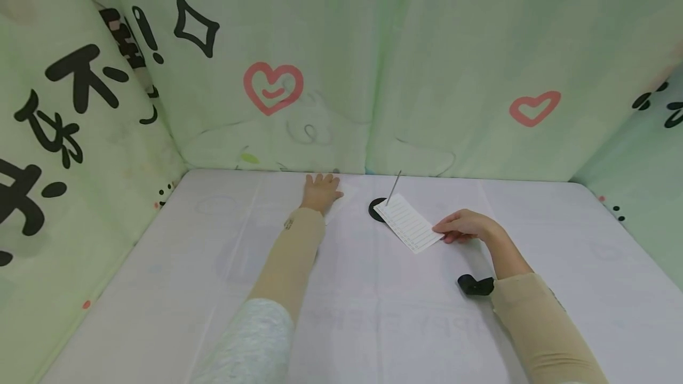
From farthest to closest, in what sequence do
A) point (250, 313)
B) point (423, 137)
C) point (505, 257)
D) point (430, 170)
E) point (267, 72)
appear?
point (430, 170), point (423, 137), point (267, 72), point (505, 257), point (250, 313)

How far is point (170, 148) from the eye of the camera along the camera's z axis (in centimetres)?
58.6

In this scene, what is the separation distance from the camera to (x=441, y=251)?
1.651ft

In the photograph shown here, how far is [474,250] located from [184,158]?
0.684 m

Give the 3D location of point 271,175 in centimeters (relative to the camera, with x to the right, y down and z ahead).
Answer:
(-15.4, -4.6, 66.3)

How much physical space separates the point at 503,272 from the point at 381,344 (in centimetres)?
22.4

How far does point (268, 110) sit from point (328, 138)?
0.145m

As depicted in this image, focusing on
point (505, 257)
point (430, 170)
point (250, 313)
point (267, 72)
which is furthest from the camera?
point (430, 170)

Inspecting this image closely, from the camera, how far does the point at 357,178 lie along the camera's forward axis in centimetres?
65.2

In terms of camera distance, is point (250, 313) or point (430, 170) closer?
point (250, 313)

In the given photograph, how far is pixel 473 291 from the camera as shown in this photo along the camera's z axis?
0.423 m

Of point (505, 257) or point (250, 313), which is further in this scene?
point (505, 257)

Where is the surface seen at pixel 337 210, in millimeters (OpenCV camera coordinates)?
(11, 46, 571)

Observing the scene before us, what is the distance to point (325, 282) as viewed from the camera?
45.9 centimetres

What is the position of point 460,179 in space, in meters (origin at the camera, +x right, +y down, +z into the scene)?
(0.319, -0.035, 0.647)

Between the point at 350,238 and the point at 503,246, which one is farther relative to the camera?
the point at 350,238

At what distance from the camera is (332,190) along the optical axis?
581 millimetres

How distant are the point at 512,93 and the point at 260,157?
1.802ft

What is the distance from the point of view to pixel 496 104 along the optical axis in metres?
0.511

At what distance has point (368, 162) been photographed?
632mm

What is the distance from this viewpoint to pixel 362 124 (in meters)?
0.561

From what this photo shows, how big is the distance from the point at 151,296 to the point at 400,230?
465 mm

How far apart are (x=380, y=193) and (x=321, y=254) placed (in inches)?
8.52
